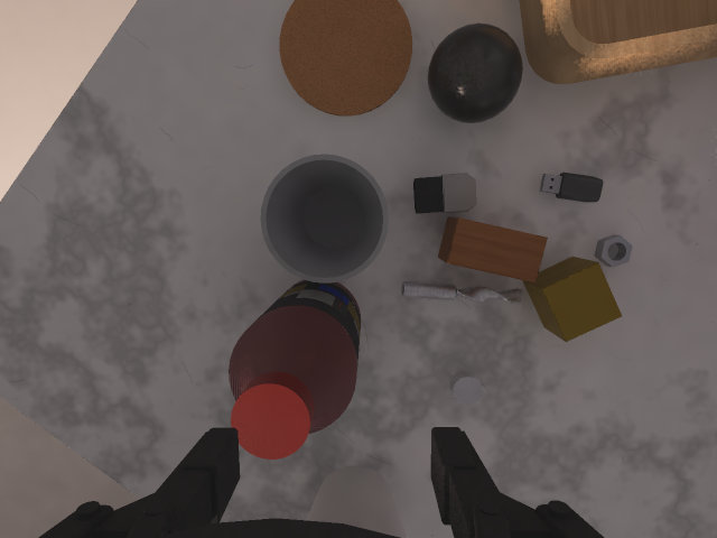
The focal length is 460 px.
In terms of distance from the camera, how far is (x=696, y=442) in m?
0.342

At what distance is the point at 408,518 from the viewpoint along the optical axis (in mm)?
355

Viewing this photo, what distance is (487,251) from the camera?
0.948 feet

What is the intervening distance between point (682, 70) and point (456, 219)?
18.7 centimetres

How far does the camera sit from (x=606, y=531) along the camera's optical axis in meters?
0.353

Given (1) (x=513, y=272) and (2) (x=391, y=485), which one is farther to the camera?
(2) (x=391, y=485)

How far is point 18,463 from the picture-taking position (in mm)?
525

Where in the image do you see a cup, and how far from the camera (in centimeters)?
[324,219], 32.4 centimeters

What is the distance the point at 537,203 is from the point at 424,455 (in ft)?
0.664

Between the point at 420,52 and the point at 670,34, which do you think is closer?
the point at 670,34

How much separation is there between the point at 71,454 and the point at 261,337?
1.729 feet

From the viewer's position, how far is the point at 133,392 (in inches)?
13.70

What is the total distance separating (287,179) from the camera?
0.852 feet

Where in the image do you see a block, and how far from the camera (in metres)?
(492, 249), 0.289 metres

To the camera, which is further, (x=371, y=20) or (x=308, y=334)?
(x=371, y=20)

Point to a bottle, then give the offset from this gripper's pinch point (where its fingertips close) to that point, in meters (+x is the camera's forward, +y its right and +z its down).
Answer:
[295,368], offset (0.048, -0.019, -0.016)

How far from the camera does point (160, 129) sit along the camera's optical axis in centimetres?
32.3

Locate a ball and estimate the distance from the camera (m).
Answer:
[475, 73], 0.260 m

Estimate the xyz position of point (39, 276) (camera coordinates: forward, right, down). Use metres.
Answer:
(0.338, -0.233, 0.005)

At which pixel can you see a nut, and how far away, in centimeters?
(621, 253), 32.2 centimeters

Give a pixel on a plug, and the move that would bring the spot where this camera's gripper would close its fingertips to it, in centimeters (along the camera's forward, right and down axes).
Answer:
[445, 193], offset (16.2, 6.5, -10.8)

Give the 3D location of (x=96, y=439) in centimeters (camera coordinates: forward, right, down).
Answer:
(35.3, -19.9, 13.0)

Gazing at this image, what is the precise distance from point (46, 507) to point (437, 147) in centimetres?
55.5
